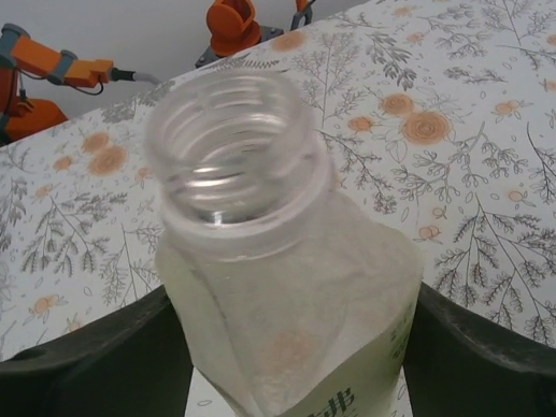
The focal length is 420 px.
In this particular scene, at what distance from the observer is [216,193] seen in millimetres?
116

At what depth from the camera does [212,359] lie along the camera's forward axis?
102 millimetres

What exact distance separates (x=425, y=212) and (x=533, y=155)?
0.314 feet

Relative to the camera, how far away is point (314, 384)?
94mm

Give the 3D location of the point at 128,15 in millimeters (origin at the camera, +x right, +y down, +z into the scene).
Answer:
(-173, -224, 509)

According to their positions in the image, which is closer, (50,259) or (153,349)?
(153,349)

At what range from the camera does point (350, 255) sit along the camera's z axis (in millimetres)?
111

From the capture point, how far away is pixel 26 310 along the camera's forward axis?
13.40 inches

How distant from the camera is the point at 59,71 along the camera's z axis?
1.738 ft

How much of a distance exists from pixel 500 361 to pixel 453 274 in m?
0.211

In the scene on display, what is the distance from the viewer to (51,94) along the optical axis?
0.546 metres

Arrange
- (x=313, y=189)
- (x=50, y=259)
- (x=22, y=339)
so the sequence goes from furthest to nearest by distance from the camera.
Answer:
(x=50, y=259) → (x=22, y=339) → (x=313, y=189)

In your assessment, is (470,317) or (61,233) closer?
(470,317)

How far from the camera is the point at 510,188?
0.294 metres

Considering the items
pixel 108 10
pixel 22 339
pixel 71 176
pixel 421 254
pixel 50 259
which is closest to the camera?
pixel 421 254

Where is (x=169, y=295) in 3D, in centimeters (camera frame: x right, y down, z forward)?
(-2.9, 2.3, 11.4)

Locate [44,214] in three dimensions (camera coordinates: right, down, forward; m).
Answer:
(-0.219, 0.006, 0.408)

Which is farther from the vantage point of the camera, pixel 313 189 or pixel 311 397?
pixel 313 189

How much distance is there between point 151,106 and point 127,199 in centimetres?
13.5

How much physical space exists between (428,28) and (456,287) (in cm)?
30.4

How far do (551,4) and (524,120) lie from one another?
0.178m

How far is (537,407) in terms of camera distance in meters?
0.056

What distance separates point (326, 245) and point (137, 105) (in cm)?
43.0
